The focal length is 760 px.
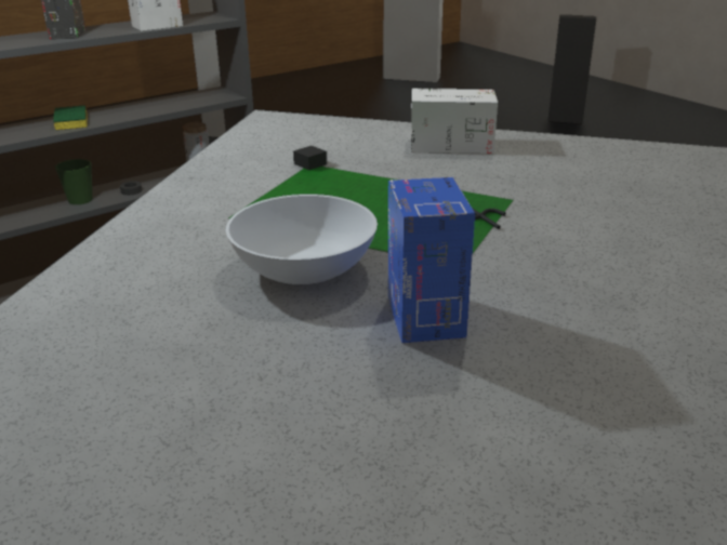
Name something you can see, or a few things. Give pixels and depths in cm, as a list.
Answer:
- block (309, 157): 107.4 cm
- box (453, 121): 111.7 cm
- bowl (302, 237): 86.9 cm

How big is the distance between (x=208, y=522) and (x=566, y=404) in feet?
0.974

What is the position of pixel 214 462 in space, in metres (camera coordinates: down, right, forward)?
(0.141, -0.110, 0.569)

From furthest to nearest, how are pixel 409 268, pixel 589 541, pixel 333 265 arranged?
pixel 333 265, pixel 409 268, pixel 589 541

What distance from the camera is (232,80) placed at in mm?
2135

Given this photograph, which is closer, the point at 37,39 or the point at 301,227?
the point at 301,227

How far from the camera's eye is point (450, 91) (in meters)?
1.148

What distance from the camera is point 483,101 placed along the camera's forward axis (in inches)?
43.43

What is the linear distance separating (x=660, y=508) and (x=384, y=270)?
1.284 ft

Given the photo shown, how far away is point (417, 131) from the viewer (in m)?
1.128

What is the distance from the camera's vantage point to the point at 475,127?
3.672 ft

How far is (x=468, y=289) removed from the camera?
2.234ft

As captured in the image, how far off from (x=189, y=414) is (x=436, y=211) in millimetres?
264

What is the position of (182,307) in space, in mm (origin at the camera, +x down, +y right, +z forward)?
(35, -180, 761)

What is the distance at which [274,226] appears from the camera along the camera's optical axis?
86.4 cm

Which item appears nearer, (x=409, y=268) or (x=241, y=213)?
(x=409, y=268)

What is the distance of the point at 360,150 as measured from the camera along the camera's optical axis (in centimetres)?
115.3

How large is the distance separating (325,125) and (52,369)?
701 millimetres
